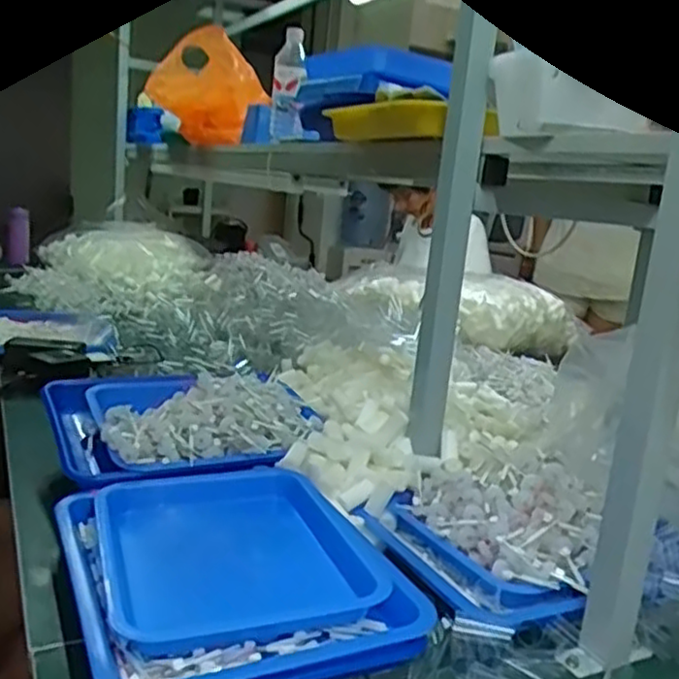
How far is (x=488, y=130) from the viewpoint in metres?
0.81

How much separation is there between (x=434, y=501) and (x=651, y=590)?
0.23m

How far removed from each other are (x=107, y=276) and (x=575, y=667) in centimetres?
186.5

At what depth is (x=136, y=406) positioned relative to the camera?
90.2cm

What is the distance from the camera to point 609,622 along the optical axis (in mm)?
602

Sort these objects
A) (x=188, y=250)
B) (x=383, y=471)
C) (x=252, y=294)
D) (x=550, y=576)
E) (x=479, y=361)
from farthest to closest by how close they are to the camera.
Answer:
(x=188, y=250), (x=252, y=294), (x=479, y=361), (x=383, y=471), (x=550, y=576)

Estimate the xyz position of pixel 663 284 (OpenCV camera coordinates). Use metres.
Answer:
(0.246, -0.041, 0.551)

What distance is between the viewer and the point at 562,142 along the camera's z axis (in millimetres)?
719

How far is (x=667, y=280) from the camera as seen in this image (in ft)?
1.80

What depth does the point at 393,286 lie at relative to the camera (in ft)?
6.23

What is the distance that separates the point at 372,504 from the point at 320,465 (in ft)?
0.28

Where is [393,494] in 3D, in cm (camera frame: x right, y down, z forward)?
(6.0, 17.1, 80.5)

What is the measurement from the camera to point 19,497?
846mm

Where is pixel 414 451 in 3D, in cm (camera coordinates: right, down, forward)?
(9.0, 13.5, 87.6)

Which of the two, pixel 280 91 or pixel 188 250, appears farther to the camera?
pixel 188 250

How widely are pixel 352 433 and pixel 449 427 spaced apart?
0.393 ft

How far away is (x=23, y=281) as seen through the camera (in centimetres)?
213.7

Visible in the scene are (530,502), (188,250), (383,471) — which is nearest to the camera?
(530,502)

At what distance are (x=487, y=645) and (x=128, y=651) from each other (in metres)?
0.28

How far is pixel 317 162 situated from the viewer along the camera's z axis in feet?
4.39

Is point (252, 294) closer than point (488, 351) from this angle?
No

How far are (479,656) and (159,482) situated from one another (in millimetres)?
387

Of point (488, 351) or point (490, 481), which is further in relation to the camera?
point (488, 351)
